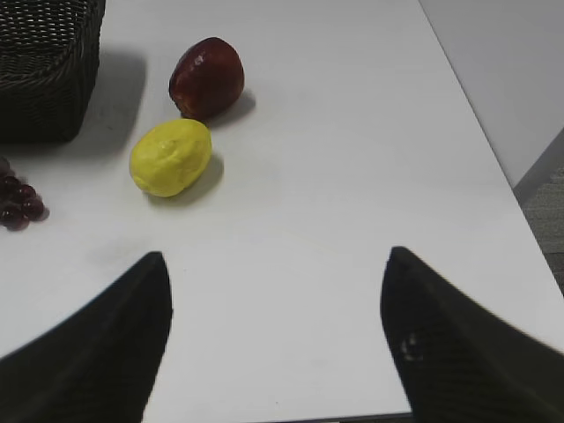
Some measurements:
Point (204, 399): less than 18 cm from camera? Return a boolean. False
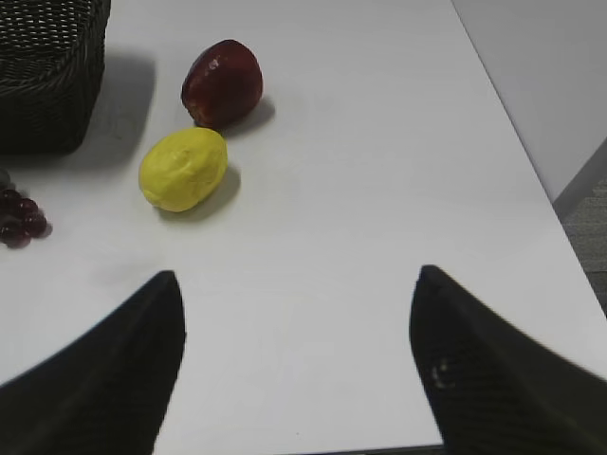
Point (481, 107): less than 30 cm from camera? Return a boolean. False
